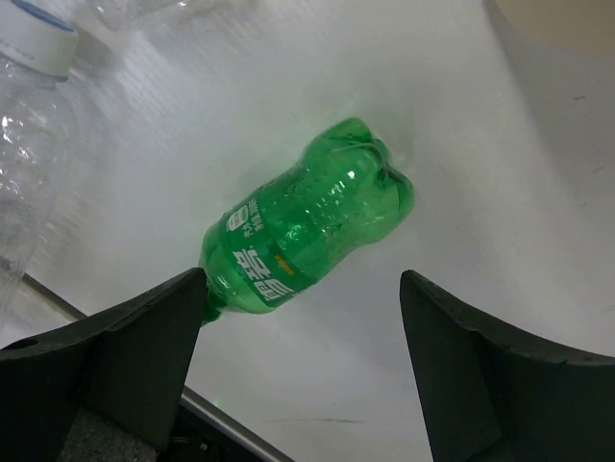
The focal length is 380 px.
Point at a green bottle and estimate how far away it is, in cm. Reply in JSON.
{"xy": [342, 197], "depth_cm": 17.9}
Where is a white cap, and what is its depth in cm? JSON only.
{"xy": [36, 40], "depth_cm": 16.1}
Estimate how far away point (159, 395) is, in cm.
10.6
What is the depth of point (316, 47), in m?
0.194
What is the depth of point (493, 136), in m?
0.213
